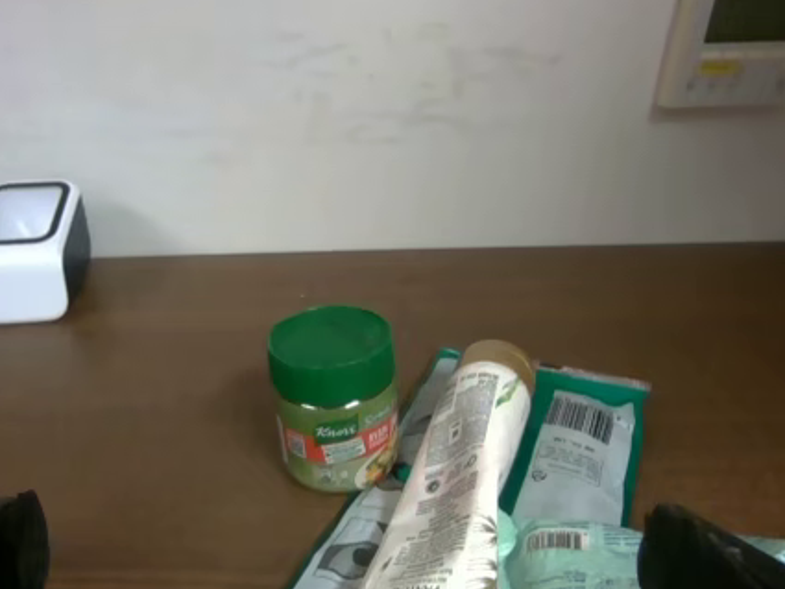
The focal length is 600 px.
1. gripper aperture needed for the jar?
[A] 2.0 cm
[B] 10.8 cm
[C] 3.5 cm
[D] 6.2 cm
[D] 6.2 cm
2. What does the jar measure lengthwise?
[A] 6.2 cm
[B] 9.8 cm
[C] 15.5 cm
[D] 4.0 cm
[B] 9.8 cm
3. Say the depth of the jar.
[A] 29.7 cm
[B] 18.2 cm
[A] 29.7 cm
